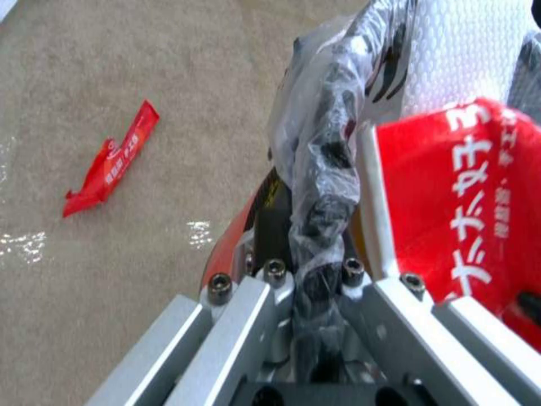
Which is nearer in depth, point [13, 79] or point [7, 254]? Answer in a sentence.
=> Point [7, 254] is closest.
Please estimate how far point [7, 254] lies from the smaller red wrapper near [109, 160]. Tell me briefly.
=> approx 17.4 centimeters
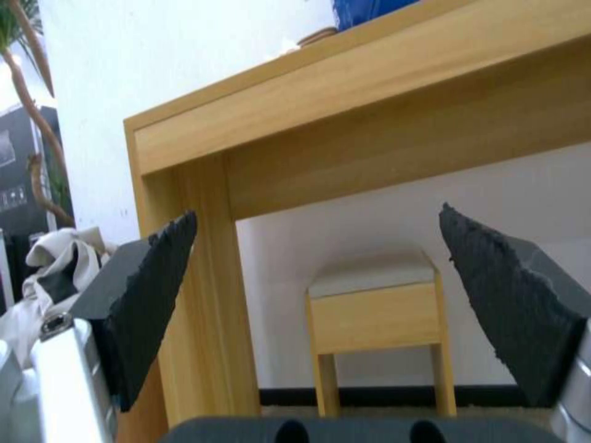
Which is nearer in depth, point [96, 90] or point [460, 363]? Answer in a sentence.
=> Point [460, 363] is closest.
Please estimate how far the stool near [375, 301] lies from point [251, 219]. Tell me briefly.
=> approx 54.8 centimeters
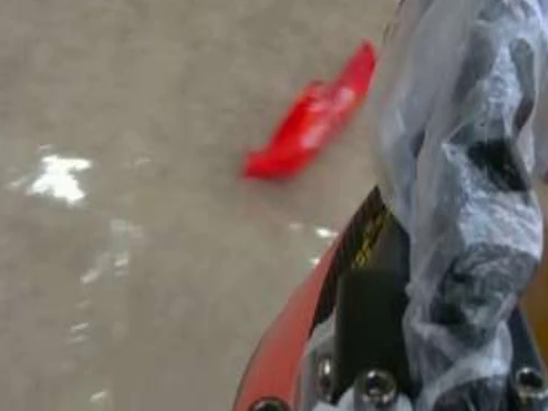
Which is nearer in depth, point [14, 68] or point [251, 14]? Answer in a sentence.
=> Point [14, 68] is closest.
Please estimate how far point [16, 183] lies from the red wrapper near [313, 114]. Tell me briefly.
=> approx 28.4 centimeters
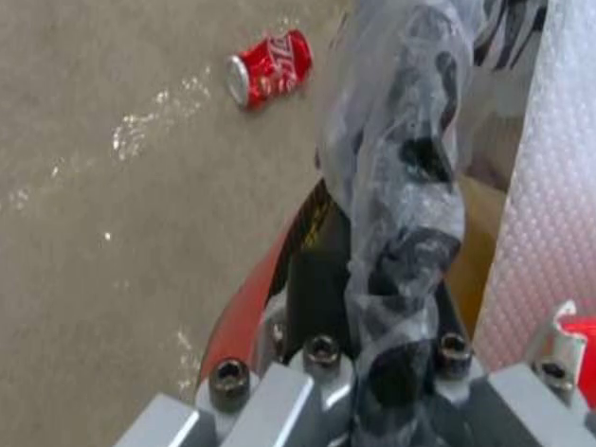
Which is nearer in depth, point [120, 219] or point [272, 98]? Answer in a sentence.
=> Point [120, 219] is closest.
Please estimate how far point [120, 219] lies from the red can near [269, 67]. Tell me briefly.
=> approx 26.2 centimeters
